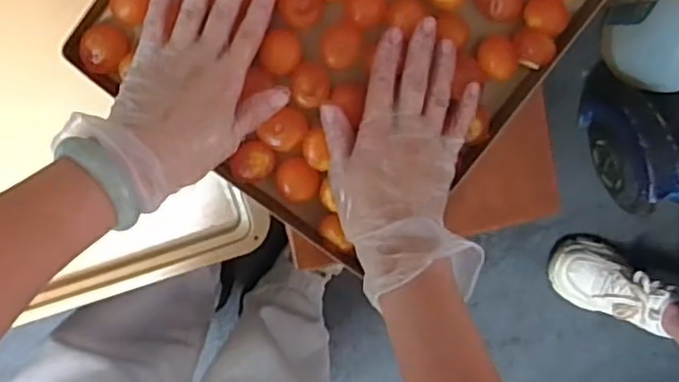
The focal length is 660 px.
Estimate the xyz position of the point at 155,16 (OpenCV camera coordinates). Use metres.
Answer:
(-0.122, -0.117, 0.434)

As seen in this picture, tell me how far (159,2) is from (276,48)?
0.275 ft

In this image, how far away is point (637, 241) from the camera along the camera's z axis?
120.5 cm

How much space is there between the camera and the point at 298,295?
1.021 metres

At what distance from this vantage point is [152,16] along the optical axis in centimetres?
43.4

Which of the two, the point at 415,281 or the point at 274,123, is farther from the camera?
the point at 274,123

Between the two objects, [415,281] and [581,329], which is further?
[581,329]

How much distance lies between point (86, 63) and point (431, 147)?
0.804 ft

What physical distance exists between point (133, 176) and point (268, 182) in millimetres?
134

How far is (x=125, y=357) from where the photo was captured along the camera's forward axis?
2.332 feet

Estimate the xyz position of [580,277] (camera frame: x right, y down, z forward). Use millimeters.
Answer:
(408, 144, 1120)

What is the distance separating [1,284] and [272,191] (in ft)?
0.682

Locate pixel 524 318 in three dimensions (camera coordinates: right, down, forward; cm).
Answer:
(34.4, 23.2, 123.6)

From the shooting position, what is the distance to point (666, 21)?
37.20 inches

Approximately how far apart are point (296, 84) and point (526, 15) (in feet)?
0.574

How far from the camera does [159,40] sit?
1.430ft

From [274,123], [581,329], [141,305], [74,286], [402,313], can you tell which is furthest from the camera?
[581,329]

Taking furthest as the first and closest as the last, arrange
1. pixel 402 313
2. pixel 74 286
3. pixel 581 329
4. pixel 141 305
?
pixel 581 329 → pixel 141 305 → pixel 74 286 → pixel 402 313

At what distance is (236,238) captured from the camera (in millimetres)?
655

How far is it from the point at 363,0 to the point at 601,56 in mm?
784

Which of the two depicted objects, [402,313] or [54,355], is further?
[54,355]

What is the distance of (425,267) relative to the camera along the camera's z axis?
16.10 inches

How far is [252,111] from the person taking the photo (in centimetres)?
44.4
